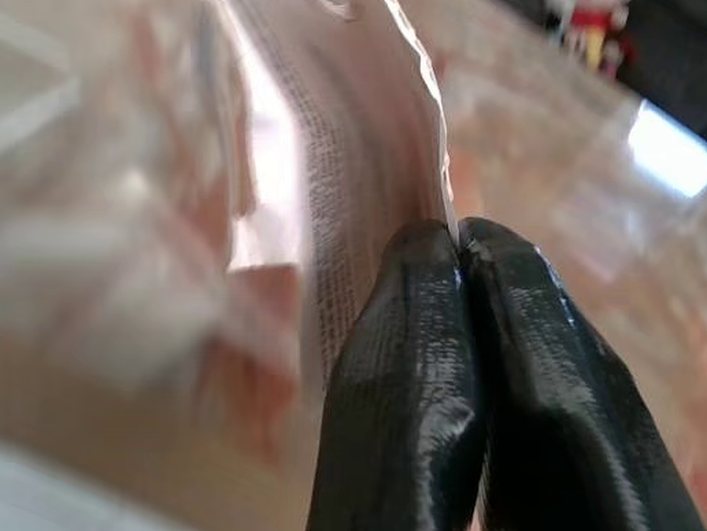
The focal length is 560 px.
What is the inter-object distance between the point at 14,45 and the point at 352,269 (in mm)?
166

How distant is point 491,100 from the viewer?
40.8cm

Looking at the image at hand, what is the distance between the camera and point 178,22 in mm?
279

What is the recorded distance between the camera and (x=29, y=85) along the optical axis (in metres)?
0.194

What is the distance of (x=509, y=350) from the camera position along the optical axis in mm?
61

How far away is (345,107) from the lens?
0.426ft

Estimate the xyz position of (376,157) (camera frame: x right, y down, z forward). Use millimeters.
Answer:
(5, -24, 123)

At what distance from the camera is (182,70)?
249mm

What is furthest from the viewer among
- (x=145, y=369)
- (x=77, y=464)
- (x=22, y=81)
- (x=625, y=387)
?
(x=22, y=81)

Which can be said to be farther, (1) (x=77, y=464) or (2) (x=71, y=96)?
(2) (x=71, y=96)

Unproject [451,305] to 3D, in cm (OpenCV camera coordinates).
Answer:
(1.2, 0.5, 6.6)

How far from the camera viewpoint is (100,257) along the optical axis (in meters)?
0.161

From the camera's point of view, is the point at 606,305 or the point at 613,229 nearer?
the point at 606,305

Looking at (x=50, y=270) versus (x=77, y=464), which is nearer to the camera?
(x=77, y=464)

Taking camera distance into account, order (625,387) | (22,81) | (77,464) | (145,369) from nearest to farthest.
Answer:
(625,387)
(77,464)
(145,369)
(22,81)

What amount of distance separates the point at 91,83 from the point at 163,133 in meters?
0.034

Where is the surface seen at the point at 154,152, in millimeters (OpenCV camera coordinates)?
(-72, -41, 202)

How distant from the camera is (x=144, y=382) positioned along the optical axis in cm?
14.0

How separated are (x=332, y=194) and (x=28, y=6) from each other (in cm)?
18.3

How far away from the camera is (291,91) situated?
144 mm

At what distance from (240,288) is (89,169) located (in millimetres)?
65

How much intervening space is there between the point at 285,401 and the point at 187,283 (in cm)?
4.7

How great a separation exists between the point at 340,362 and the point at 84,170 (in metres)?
0.149
